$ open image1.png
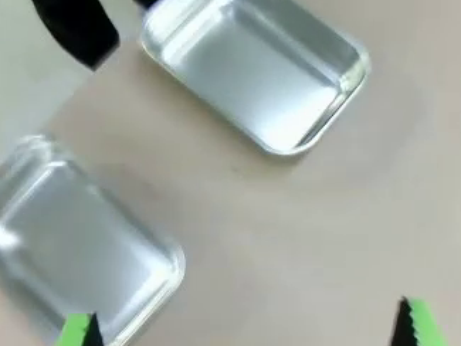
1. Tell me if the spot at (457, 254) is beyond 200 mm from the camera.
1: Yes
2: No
1
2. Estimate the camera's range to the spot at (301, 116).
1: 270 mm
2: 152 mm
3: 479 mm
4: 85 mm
3
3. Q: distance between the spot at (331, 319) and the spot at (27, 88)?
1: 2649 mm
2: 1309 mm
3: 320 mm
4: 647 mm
2
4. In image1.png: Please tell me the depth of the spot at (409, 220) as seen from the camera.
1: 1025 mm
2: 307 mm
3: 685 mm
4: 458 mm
4
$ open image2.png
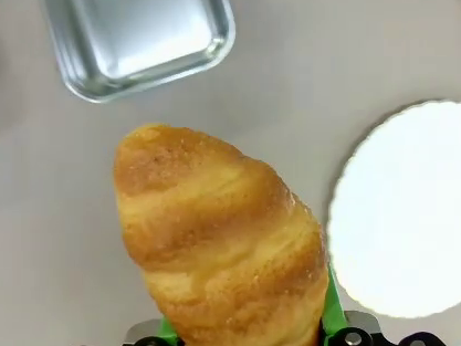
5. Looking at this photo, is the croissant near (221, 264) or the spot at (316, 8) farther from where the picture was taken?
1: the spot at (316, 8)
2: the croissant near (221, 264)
1
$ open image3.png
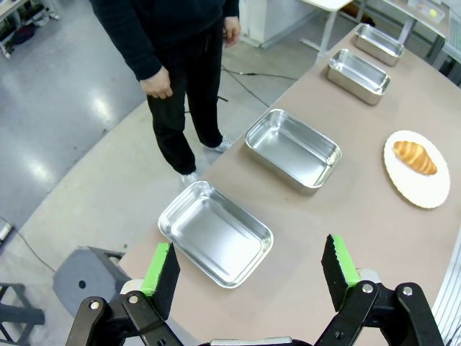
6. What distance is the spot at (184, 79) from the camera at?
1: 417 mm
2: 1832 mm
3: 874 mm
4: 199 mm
3
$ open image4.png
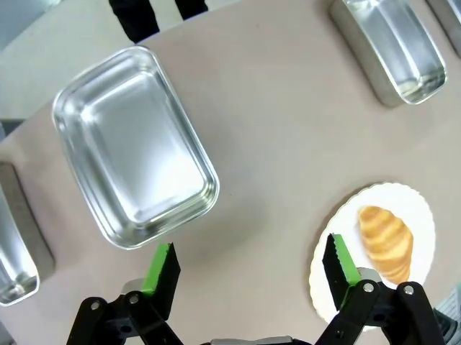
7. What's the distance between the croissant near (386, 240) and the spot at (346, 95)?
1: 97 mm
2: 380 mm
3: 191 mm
3
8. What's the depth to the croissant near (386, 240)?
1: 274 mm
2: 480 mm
1
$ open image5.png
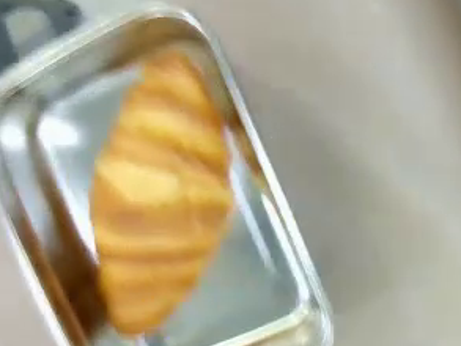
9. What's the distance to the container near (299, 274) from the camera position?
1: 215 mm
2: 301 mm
2
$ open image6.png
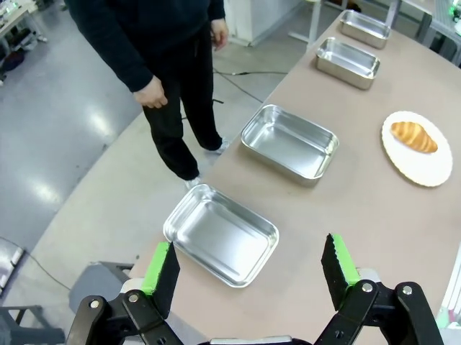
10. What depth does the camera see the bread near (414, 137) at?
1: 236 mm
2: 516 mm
2
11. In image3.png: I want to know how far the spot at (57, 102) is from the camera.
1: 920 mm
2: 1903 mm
2
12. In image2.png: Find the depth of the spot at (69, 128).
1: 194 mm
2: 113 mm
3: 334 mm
3
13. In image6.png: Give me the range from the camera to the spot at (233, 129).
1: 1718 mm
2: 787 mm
1
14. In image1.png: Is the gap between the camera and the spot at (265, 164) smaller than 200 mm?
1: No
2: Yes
1
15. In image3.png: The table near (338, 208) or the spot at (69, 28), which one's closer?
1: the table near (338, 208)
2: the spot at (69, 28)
1
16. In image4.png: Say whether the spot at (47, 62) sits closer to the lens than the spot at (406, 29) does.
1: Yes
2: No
2
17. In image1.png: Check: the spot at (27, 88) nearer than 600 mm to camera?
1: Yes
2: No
2
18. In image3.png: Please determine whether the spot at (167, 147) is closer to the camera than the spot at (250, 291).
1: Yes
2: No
2
